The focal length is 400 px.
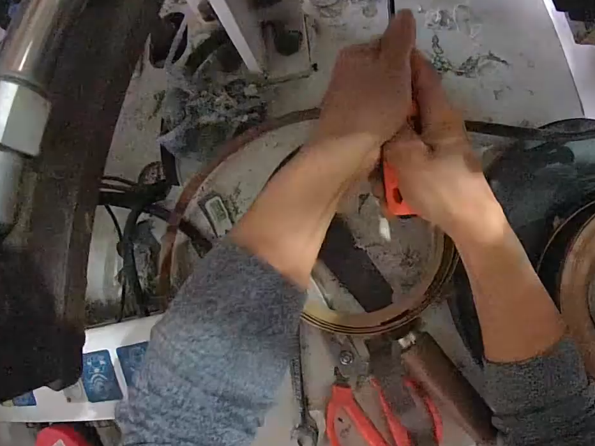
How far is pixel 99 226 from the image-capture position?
1.312 feet

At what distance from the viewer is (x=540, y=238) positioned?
291 millimetres

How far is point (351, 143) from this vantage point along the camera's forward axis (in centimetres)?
23.1

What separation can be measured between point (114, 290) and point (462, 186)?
0.352m

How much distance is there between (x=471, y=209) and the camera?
0.232m

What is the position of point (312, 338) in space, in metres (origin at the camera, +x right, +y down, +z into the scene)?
(0.012, 0.105, 0.351)

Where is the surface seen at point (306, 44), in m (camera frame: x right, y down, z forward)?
(0.001, -0.181, 0.374)

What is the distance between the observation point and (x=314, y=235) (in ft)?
0.737

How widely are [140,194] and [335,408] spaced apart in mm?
271

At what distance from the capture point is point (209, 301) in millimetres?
201

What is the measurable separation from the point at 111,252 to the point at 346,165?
28.8 centimetres

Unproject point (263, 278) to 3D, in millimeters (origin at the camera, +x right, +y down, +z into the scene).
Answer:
(-18, 29, 206)

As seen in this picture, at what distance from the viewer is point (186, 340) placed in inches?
7.59

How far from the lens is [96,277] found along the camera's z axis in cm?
39.3

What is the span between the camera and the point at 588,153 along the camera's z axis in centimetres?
29.2
